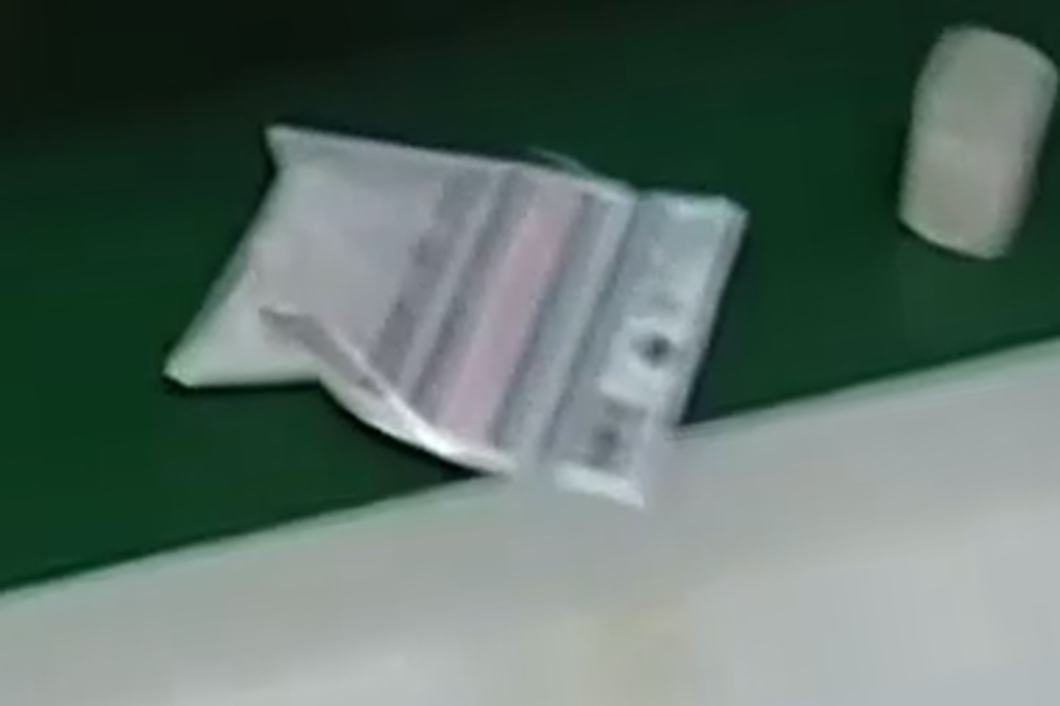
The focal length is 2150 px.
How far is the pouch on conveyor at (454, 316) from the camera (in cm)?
59.0
